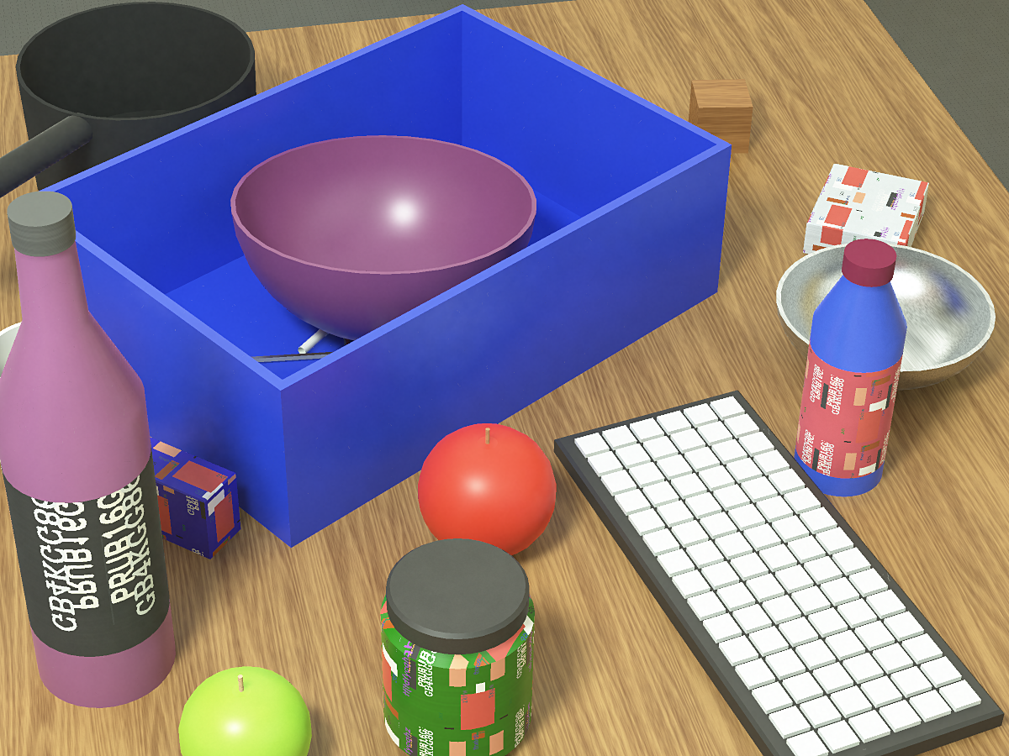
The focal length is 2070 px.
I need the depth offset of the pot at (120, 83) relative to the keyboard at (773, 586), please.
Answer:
It's 0.40 m deeper.
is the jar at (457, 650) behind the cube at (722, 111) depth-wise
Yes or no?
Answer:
No
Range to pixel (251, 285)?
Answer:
It's about 1.43 m away.
